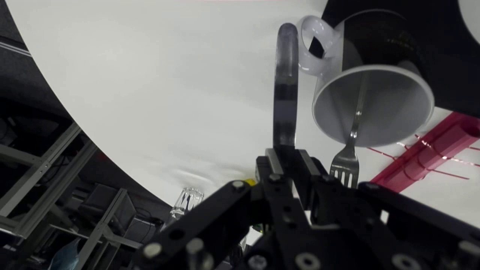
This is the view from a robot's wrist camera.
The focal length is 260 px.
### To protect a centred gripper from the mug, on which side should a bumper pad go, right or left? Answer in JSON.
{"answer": "right"}

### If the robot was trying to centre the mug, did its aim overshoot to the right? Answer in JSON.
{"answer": "no"}

